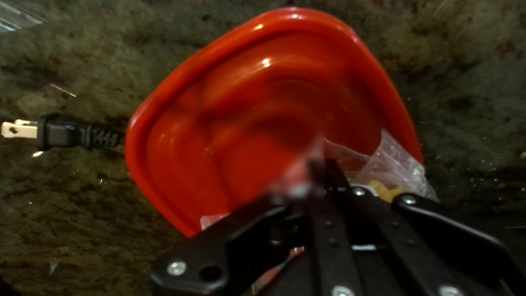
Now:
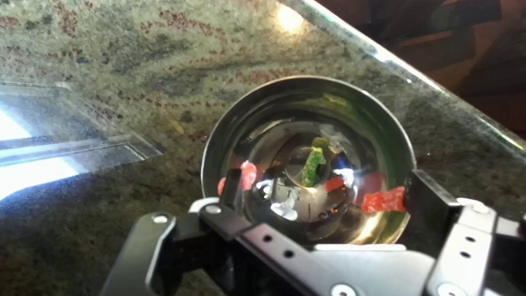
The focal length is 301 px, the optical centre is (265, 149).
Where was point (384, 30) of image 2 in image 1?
out of view
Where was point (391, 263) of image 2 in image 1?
on the gripper
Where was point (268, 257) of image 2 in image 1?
on the gripper
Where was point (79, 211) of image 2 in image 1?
out of view
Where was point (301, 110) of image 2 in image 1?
out of view
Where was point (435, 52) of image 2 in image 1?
out of view
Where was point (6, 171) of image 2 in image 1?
out of view
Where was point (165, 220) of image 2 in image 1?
on the gripper
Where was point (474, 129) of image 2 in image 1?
out of view
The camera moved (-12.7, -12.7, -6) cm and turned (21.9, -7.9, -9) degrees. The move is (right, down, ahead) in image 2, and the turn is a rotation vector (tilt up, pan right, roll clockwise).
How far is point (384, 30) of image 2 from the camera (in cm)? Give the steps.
In image 1: out of view, so can't triangulate
Depth ≈ 97.1 cm
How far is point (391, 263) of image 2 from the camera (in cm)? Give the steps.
In image 1: it moves with the camera, so can't triangulate
Depth ≈ 9.0 cm
